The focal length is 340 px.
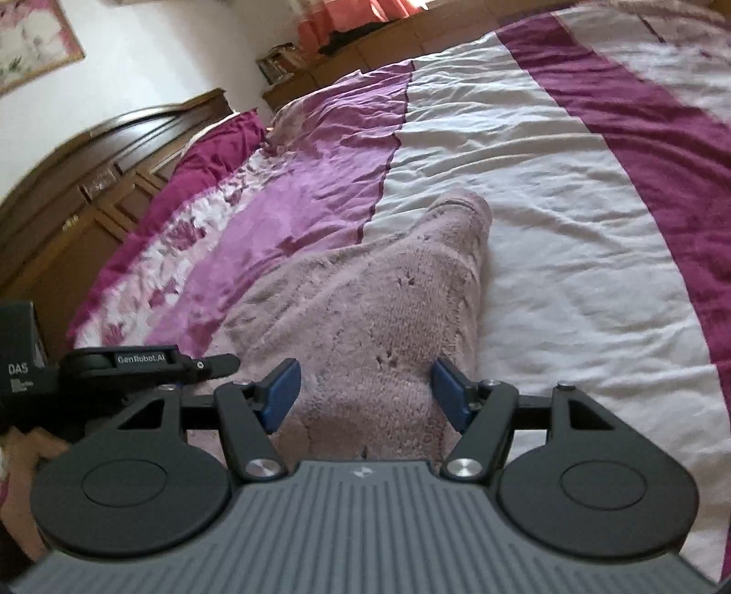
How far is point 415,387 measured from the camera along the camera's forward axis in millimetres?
154

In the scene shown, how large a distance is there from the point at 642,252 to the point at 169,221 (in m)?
1.005

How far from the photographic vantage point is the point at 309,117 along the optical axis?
3.433ft

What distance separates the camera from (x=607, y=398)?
0.433 feet

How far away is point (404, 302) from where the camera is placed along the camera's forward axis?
0.608 feet

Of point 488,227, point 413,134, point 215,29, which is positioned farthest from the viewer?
point 215,29

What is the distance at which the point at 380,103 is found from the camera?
0.788m

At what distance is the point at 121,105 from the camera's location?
3.824 feet

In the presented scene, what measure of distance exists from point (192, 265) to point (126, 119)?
1.127m

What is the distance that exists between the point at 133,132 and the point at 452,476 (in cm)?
177.2

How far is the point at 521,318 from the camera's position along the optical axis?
0.200 metres

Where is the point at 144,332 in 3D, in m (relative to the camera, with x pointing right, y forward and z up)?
(-0.410, 0.536, -0.087)

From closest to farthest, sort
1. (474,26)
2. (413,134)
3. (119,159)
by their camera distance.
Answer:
(413,134), (119,159), (474,26)

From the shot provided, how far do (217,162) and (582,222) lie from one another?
3.822ft

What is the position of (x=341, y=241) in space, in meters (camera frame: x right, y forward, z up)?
(-0.029, 0.410, 0.054)

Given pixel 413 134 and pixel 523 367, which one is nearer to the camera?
pixel 523 367

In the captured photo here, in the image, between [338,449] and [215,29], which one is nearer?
[338,449]

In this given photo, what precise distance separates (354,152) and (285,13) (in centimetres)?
235.0

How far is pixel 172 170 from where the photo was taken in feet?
4.211

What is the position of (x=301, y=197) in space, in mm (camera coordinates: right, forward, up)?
(-121, 629, 168)

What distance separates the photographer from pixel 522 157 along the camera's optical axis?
0.334m

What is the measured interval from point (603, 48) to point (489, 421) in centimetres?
85.4

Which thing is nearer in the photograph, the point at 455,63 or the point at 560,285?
the point at 560,285
